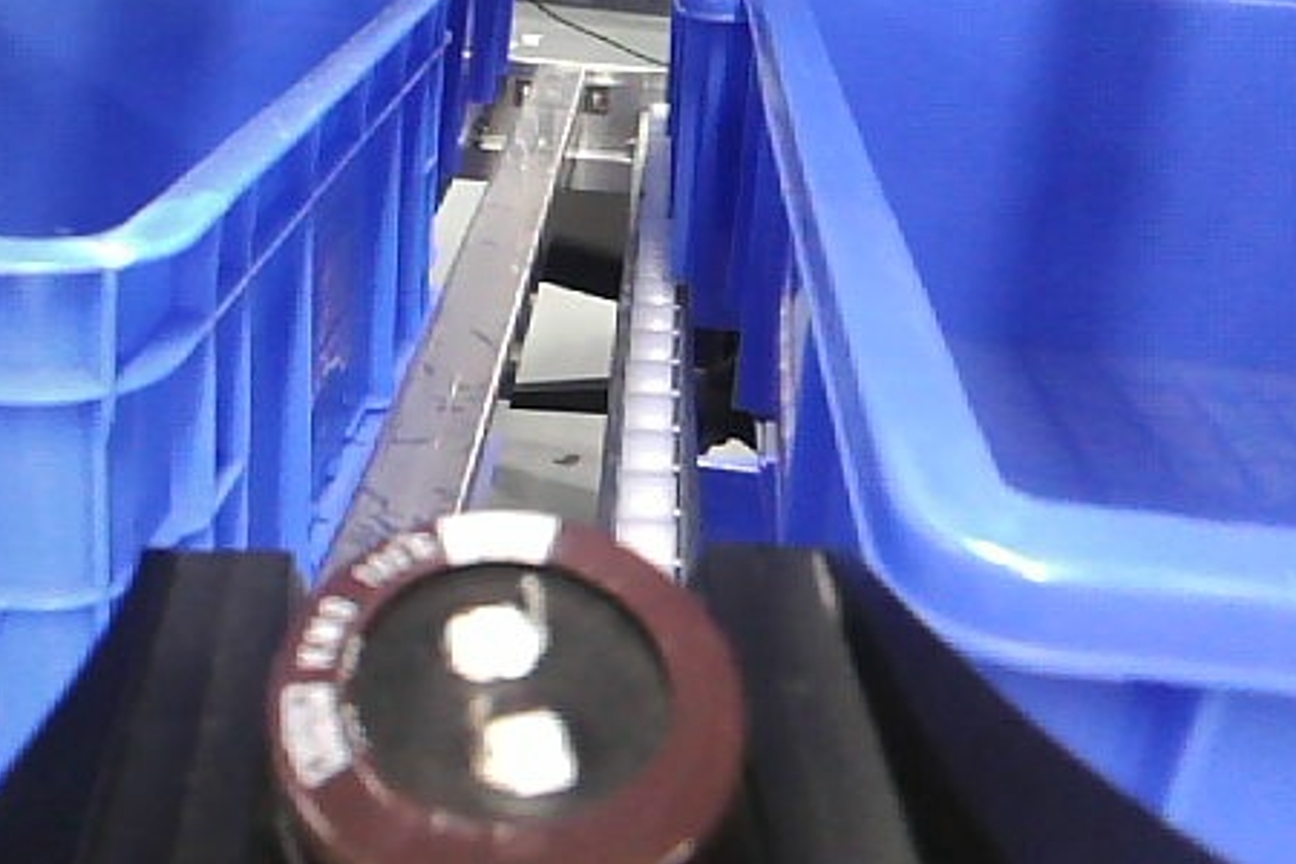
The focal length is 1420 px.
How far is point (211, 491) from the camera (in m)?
0.32
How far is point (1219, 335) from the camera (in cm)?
60.4
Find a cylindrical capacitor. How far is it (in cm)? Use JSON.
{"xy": [508, 712], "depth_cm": 8.5}
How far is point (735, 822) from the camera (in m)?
0.08
